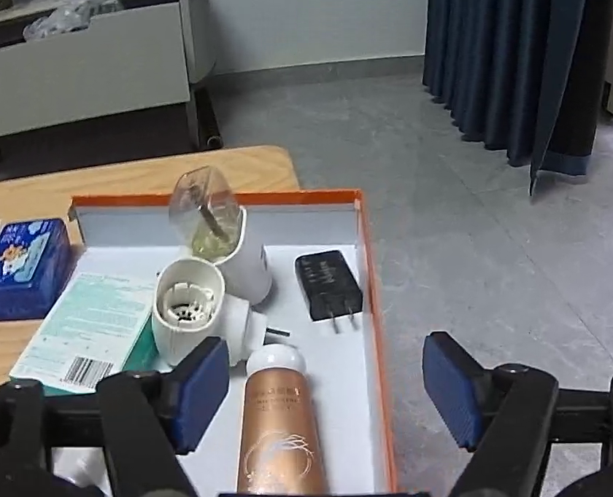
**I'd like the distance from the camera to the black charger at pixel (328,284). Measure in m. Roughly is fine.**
Around 0.35 metres.

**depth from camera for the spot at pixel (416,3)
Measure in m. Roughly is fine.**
1.62 metres from the camera.

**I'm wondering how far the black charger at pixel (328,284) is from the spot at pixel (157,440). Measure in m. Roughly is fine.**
Somewhere around 0.28 metres.

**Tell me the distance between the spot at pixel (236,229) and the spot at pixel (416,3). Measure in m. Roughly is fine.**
roughly 1.57 metres

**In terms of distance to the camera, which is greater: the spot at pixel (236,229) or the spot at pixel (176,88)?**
The spot at pixel (176,88).

